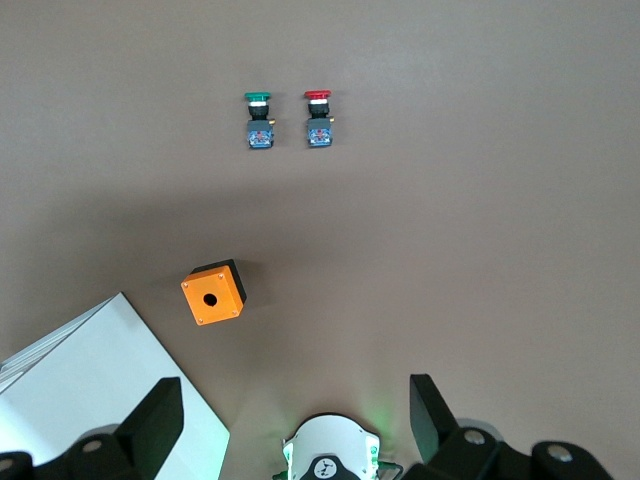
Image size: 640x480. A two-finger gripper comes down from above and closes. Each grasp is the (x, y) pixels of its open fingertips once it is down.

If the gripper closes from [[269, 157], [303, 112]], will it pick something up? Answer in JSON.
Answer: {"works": false, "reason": "slips"}

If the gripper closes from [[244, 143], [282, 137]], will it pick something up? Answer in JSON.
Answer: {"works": true}

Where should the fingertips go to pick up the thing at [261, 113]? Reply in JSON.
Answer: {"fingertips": [[242, 120], [281, 120]]}

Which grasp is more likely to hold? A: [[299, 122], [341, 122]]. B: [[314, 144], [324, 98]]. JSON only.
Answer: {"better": "A", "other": "finger_hits_object"}

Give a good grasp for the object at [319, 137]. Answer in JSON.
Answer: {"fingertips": [[301, 119], [340, 119]]}

